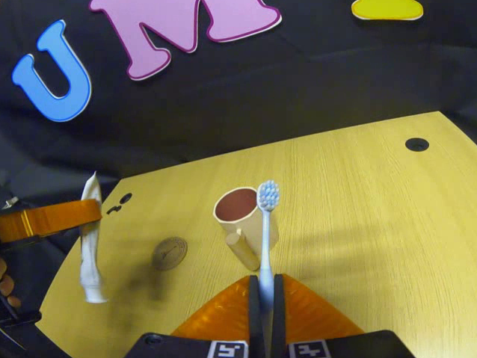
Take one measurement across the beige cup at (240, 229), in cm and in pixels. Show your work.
Actual size ≈ 5.3 cm
Endpoints: (225, 233), (262, 225)
Size in pixels = √((262 - 225)² + (233 - 225)²) = 38 px
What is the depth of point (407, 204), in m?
0.355
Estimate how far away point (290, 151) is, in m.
0.621
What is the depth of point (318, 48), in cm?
44.4
